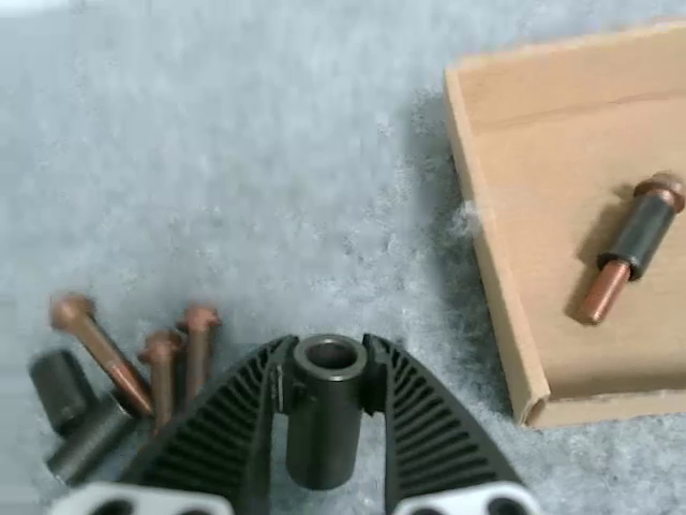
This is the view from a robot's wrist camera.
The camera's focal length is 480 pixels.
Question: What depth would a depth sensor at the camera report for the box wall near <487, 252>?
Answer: It's about 17.9 centimeters away.

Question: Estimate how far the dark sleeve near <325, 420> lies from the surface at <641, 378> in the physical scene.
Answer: Roughly 13.0 centimeters in a straight line.

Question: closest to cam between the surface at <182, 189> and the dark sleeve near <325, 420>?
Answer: The dark sleeve near <325, 420> is in front.

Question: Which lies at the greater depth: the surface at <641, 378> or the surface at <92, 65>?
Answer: Probably the surface at <92, 65>.

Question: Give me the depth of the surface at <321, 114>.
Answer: Looks like 27.7 centimeters.

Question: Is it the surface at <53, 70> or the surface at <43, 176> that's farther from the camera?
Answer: Probably the surface at <53, 70>.

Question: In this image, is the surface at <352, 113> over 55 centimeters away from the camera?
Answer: no

